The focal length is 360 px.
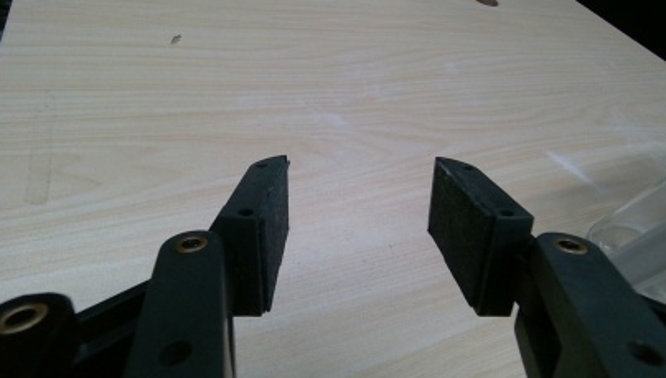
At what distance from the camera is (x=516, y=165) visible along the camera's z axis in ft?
0.938

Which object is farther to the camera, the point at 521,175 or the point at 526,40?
the point at 526,40

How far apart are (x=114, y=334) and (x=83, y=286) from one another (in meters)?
0.119

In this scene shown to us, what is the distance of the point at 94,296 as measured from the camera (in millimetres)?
157

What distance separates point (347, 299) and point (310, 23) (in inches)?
11.00

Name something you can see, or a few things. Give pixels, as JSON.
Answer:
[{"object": "container", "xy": [648, 228]}]

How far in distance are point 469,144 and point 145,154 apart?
9.25 inches

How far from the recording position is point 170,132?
0.738 feet

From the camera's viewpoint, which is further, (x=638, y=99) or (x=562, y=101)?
(x=638, y=99)

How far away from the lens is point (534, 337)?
2.73 inches

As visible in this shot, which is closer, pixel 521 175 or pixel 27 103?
pixel 27 103

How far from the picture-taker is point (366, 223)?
0.215 m

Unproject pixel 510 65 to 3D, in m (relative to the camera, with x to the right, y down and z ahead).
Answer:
(0.203, -0.141, 0.403)

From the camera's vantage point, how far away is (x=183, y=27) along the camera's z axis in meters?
0.299

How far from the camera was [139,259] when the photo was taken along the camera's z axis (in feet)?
0.562

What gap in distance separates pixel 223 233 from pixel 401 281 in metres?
0.139

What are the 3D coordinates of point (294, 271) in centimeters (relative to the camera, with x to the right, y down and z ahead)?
(-2.0, 4.3, 18.6)

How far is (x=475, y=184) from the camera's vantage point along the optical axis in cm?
9.2
